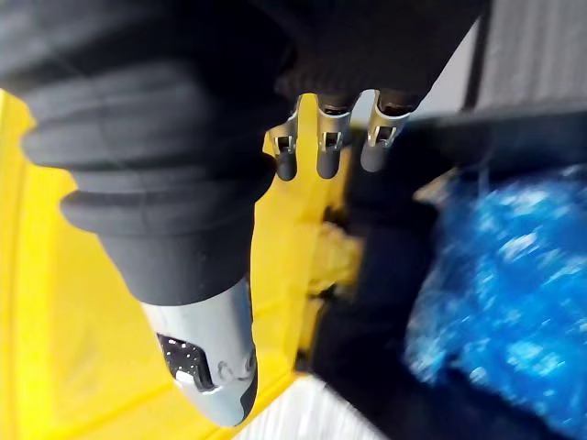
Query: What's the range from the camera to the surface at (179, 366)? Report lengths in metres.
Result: about 0.072 m
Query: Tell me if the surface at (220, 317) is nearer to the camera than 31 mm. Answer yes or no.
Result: no
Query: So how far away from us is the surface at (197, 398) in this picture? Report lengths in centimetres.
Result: about 7.5 cm
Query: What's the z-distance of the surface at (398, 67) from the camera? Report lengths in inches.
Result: about 2.8 in
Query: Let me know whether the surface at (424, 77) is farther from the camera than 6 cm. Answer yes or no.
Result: yes
